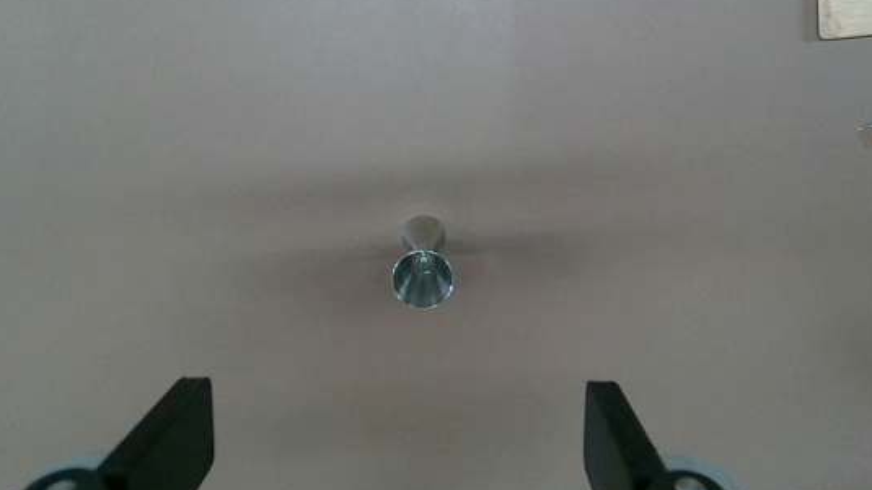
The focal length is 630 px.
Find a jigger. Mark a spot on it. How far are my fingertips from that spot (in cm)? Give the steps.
Where the fingertips would meet: pixel (402, 390), depth ≈ 16.4 cm
Jigger: pixel (424, 275), depth ≈ 48.8 cm
Ahead = object depth - fingertip depth = 48.8 - 16.4 = 32.4 cm
Right of the fingertips ≈ -0.3 cm
Down from the fingertips ≈ 3.4 cm
Total distance = sqrt(ahead^2 + right^2 + down^2) = sqrt(32.4^2 + (-0.3)^2 + 3.4^2) = 32.6 cm
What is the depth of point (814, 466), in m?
0.649
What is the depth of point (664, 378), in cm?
62.8
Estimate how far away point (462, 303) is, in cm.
60.9
